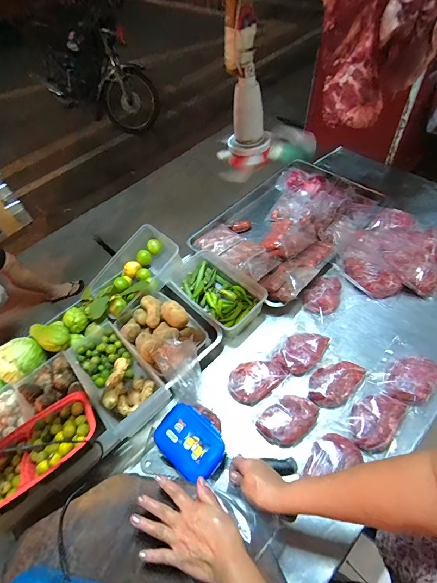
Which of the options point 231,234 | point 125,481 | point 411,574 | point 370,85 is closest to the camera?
point 411,574

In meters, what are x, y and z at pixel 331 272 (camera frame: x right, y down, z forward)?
(0.319, -0.053, 0.870)

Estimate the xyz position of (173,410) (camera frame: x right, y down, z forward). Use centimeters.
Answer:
(-9.6, 25.6, 65.8)

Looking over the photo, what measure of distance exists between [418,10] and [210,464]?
0.98 metres

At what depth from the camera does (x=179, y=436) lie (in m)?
0.62

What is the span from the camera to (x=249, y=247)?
933 mm

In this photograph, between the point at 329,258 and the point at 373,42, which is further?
the point at 329,258

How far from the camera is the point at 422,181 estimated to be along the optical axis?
1064 millimetres

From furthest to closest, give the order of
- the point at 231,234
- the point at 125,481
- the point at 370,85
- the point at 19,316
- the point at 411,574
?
the point at 19,316
the point at 231,234
the point at 370,85
the point at 125,481
the point at 411,574

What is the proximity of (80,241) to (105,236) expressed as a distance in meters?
0.17

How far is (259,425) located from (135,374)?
308mm

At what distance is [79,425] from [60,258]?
1.85m

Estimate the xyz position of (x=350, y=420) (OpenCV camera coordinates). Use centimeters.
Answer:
(27.8, 27.0, 64.5)

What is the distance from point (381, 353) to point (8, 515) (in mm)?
802

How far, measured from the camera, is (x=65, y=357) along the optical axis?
29.44 inches

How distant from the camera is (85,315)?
809 millimetres

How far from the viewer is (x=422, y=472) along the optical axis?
372 mm

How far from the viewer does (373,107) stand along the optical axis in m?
0.77

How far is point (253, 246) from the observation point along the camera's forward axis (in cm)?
93.0

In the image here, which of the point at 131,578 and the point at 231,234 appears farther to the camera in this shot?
the point at 231,234

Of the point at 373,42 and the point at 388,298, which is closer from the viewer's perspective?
the point at 373,42

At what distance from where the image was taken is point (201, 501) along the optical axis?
49.3 cm

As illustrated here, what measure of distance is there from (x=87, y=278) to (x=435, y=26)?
2.21 meters
